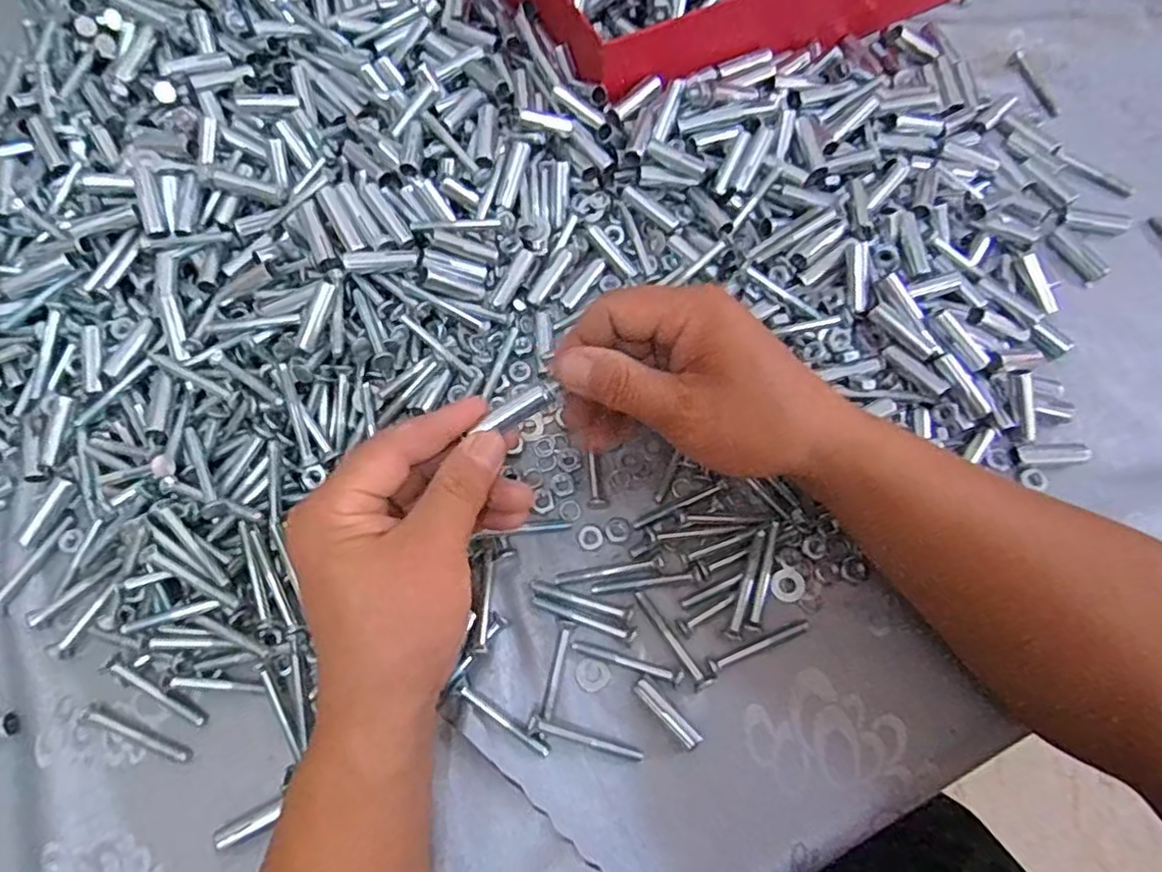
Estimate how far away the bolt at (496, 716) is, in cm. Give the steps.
Edges: (456, 683), (547, 756)
Actual span ≈ 5.6 cm
Apparent span = √((547 - 456)² + (756 - 683)²) = 117 px
Focal length ≈ 680 px
Depth = focal length × actual span / apparent span = 680 × 5.6 / 117 = 32.5 cm
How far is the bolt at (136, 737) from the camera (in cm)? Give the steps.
Edges: (83, 709), (192, 757)
Actual span ≈ 5.7 cm
Apparent span = √((192 - 83)² + (757 - 709)²) = 119 px
Depth = focal length × actual span / apparent span = 680 × 5.7 / 119 = 32.6 cm
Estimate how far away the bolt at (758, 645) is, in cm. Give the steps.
Edges: (709, 669), (807, 622)
Actual span ≈ 5.5 cm
Apparent span = √((807 - 709)² + (669 - 622)²) = 109 px
Depth = focal length × actual span / apparent span = 680 × 5.5 / 109 = 34.3 cm
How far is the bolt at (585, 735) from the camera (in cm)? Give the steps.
Edges: (528, 723), (642, 752)
Actual span ≈ 5.6 cm
Apparent span = √((642 - 528)² + (752 - 723)²) = 118 px
Depth = focal length × actual span / apparent span = 680 × 5.6 / 118 = 32.3 cm
